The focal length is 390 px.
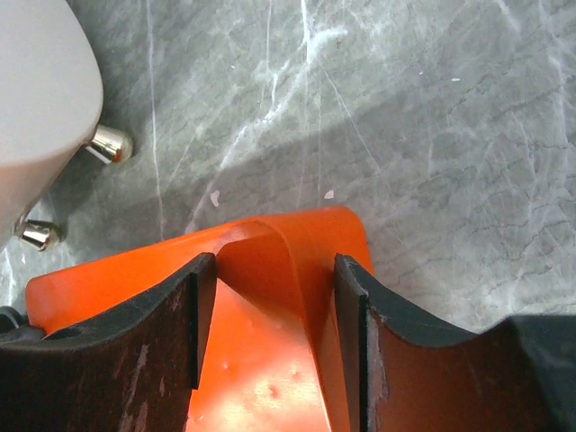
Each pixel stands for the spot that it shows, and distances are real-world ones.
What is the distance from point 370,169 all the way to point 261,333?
0.090 metres

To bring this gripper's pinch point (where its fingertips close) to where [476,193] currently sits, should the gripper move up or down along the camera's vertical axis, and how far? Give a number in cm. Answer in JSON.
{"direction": "up", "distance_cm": 2.7}

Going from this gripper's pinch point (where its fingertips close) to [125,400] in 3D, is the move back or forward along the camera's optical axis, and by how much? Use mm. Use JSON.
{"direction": "back", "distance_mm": 83}

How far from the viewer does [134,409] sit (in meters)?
0.070

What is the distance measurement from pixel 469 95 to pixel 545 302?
87 millimetres

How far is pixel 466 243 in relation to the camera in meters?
0.163

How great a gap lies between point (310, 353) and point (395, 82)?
0.120 meters

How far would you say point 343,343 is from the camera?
11.9cm

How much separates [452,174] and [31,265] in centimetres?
37.8

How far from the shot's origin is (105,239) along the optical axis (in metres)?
0.300

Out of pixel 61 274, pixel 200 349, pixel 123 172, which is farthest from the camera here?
pixel 123 172

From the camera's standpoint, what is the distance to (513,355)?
1.36 inches

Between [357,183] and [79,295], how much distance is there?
0.500ft

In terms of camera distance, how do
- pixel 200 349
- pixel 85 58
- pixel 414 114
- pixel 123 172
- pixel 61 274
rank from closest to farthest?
1. pixel 200 349
2. pixel 414 114
3. pixel 61 274
4. pixel 85 58
5. pixel 123 172

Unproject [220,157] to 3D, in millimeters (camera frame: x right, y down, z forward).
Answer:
(-39, -34, 230)

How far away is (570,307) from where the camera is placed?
0.145 meters

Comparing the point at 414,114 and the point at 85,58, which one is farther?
the point at 85,58

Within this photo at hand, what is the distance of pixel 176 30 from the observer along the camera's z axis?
240 millimetres

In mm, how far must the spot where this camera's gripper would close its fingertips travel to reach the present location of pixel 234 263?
17

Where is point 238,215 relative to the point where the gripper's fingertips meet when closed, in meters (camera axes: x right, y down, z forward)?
(-0.024, -0.018, 0.078)

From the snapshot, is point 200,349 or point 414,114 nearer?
point 200,349

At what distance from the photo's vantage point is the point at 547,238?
0.147 meters

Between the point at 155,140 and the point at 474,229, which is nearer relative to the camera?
the point at 474,229

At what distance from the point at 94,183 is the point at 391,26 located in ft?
0.790

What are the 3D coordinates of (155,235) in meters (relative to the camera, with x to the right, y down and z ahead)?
(-0.091, 0.013, 0.269)

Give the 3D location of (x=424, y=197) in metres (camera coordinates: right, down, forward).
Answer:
(0.060, -0.008, 0.170)

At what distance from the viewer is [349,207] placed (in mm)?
190
